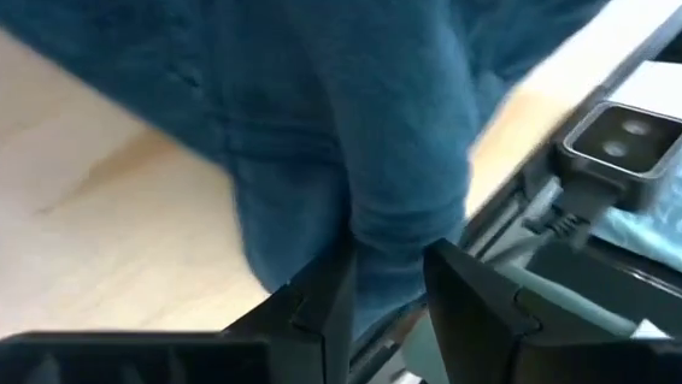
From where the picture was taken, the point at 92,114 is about 3.4 in away.
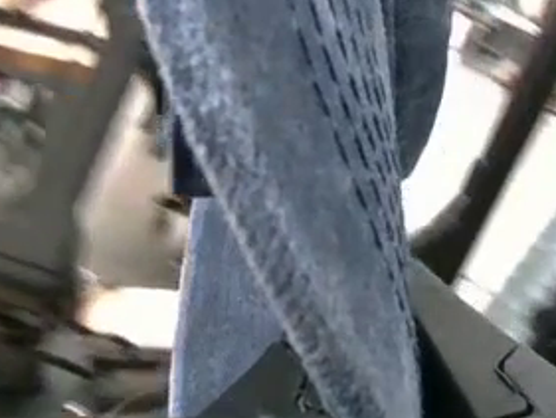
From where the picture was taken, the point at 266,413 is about 2.4 in away.
